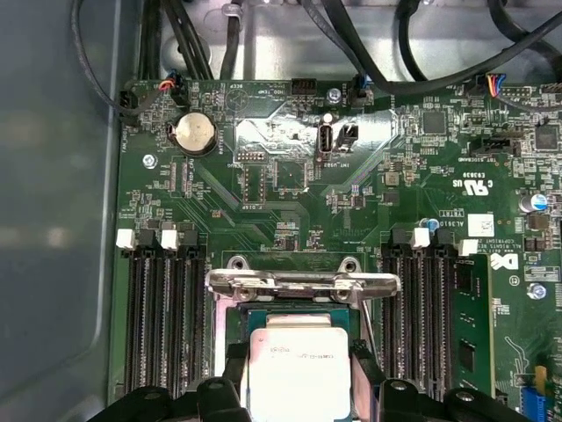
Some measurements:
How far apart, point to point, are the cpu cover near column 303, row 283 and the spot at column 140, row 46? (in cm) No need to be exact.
16 centimeters
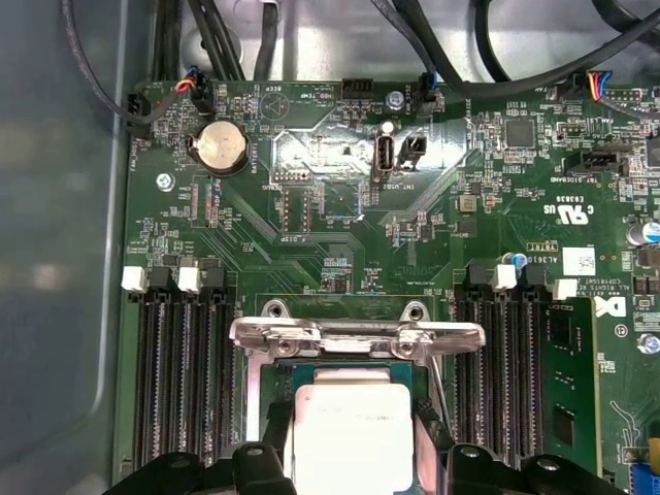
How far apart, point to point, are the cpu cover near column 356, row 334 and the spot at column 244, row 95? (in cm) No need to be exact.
11 centimeters
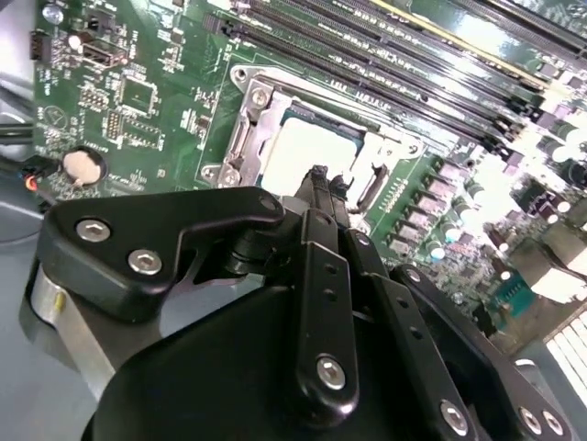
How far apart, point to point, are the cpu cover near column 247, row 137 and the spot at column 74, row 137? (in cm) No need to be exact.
10 centimeters
